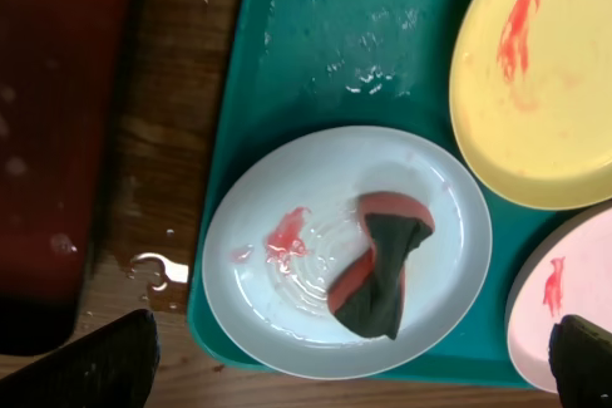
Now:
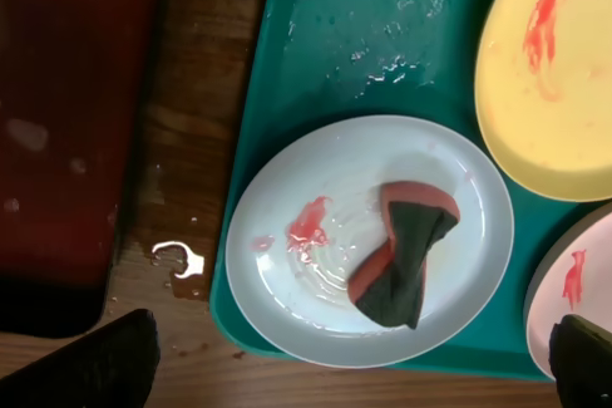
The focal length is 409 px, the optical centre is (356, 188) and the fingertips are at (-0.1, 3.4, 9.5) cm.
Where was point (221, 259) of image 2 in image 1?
[198, 271]
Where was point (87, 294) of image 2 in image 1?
[57, 310]
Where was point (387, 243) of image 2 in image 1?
[368, 253]
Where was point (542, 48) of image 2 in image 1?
[515, 59]
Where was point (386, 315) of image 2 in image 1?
[366, 326]
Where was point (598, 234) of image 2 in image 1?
[576, 241]
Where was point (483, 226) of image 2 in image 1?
[462, 236]
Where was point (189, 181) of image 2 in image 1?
[165, 193]
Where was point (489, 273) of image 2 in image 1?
[469, 282]
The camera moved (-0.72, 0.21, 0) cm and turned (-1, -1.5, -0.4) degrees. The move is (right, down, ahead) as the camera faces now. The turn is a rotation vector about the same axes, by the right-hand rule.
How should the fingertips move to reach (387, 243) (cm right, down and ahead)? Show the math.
In image 1: (368, 253)
Lens distortion: small
Without the rotation = (368, 253) rotated by (1, 1.5, 0.4) degrees = (378, 246)
Shift in x = 378 − 387 = -9 px, too small to triangulate
Estimated depth ≈ 27.3 cm
Right of the camera = (x − centre x) × depth / focal length = (387 − 356) × 27.3 / 409 = 2.1 cm
Down from the camera = (y − centre y) × depth / focal length = (243 − 188) × 27.3 / 409 = 3.7 cm
From the fingertips = (right, down, depth) − fingertips = (2.1, 3.7, 27.3) − (-0.1, 3.4, 9.5) = (2.2, 0.3, 17.8) cm
Is that point where the fingertips would close? no
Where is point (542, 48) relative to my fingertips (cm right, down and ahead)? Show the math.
In image 1: (515, 59)
Lens distortion: small
Without the rotation = (515, 59) rotated by (1, 1.5, 0.4) degrees = (529, 51)
Shift in x = 529 − 542 = -13 px
Pixels from centre = 529 − 356 = 173 px
Depth = (focal length × move right − pixels from centre × move ahead) / shift = (409 × (-0.72) − 173 × 0) / (-13) = (-294.48 − 0) / (-13) = -294.48 / (-13) = 22.7 cm
Right of the camera = (x − centre x) × depth / focal length = (542 − 356) × 22.7 / 409 = 10.3 cm
Down from the camera = (y − centre y) × depth / focal length = (48 − 188) × 22.7 / 409 = -7.8 cm
From the fingertips = (right, down, depth) − fingertips = (10.3, -7.8, 22.7) − (-0.1, 3.4, 9.5) = (10.4, -11.2, 13.2) cm
Is that point where the fingertips would close? no
